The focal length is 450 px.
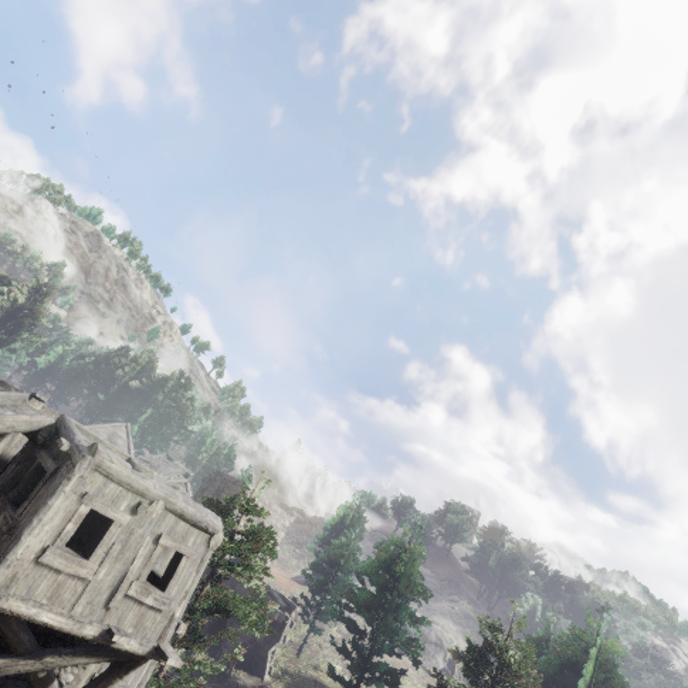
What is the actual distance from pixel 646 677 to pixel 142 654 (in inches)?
3190

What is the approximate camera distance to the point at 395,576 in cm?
2814

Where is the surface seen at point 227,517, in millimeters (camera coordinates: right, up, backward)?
(-4913, -7098, -19413)

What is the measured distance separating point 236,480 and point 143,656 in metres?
22.1

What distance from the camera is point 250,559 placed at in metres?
18.6

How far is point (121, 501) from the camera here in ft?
35.4

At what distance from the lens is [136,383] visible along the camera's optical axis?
206 feet

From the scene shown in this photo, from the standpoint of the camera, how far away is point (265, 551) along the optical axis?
728 inches

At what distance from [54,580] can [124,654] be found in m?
3.02

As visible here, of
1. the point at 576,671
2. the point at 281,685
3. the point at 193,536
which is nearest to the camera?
the point at 193,536

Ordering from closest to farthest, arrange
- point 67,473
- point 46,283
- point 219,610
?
point 67,473, point 219,610, point 46,283

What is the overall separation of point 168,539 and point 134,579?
3.48ft

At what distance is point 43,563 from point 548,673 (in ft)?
94.0

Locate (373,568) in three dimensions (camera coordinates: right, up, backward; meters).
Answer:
(1.62, -12.92, -27.92)

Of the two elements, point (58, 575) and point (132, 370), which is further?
point (132, 370)

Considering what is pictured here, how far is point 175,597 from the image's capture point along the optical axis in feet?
39.5

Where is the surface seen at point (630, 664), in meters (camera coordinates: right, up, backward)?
(42.23, -47.10, -74.18)

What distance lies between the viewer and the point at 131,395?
63.3m

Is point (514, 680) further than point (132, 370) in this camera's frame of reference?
No

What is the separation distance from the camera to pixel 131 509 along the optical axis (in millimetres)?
10985

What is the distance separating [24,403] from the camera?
42.2ft

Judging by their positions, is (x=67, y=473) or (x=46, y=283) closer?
(x=67, y=473)

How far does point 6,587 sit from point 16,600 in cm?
34
